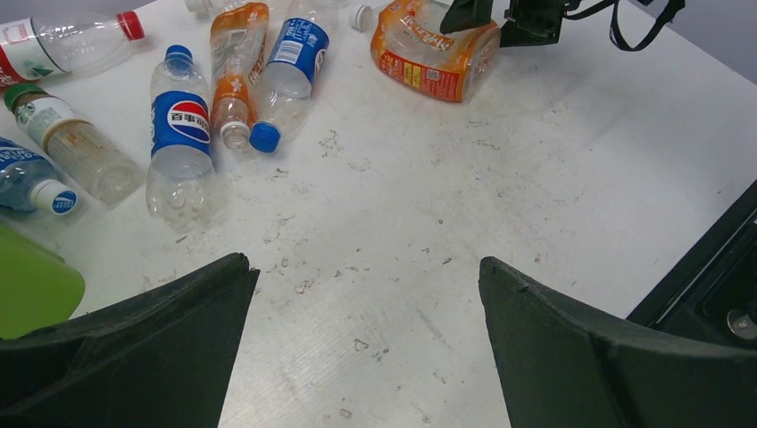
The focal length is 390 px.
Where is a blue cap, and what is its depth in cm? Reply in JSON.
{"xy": [266, 135], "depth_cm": 41.0}
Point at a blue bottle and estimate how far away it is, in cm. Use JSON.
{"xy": [32, 191], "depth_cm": 36.8}
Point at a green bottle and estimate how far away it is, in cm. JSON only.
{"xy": [40, 283], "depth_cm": 32.2}
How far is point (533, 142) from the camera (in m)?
0.466
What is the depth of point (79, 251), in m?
0.390
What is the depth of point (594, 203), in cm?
43.6
